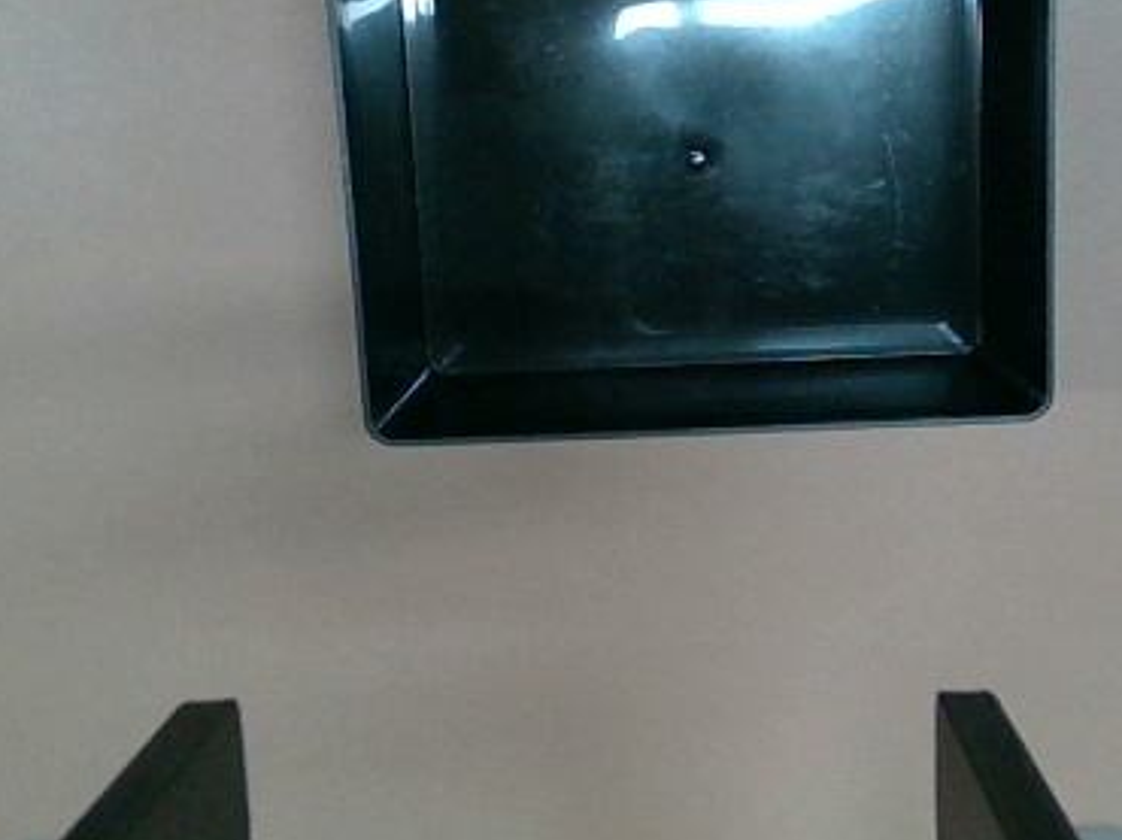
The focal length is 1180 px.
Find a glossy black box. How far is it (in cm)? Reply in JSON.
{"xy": [698, 162], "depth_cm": 62.9}
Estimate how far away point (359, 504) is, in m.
0.665
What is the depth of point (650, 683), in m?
0.678
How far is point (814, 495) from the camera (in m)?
0.658
